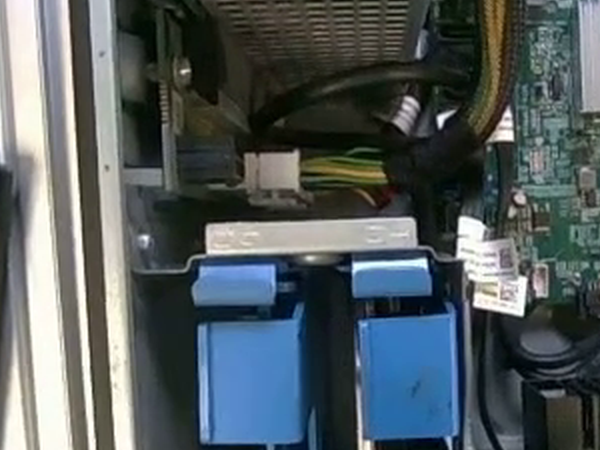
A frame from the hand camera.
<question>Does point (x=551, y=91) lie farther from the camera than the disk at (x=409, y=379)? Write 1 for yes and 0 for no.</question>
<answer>1</answer>
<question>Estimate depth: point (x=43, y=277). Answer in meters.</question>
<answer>The z-distance from the camera to point (x=43, y=277) is 0.338 m.</answer>
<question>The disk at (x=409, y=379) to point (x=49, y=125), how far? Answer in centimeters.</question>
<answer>The real-world distance between the disk at (x=409, y=379) and point (x=49, y=125) is approximately 22.7 cm.</answer>
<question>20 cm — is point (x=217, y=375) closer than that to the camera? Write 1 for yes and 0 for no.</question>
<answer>1</answer>
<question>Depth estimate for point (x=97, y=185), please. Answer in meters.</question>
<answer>Seen from the camera, point (x=97, y=185) lies at a depth of 0.157 m.</answer>
